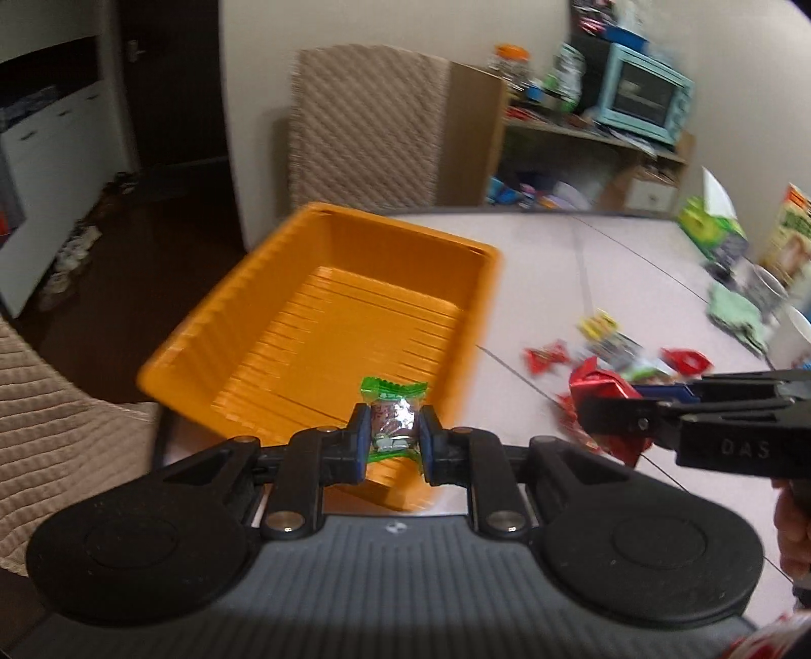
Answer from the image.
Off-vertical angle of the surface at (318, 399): 89 deg
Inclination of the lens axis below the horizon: 46 deg
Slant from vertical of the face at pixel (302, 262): 13 deg
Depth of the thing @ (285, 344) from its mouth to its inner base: 65 mm
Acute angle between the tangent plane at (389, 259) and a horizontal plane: 75 deg
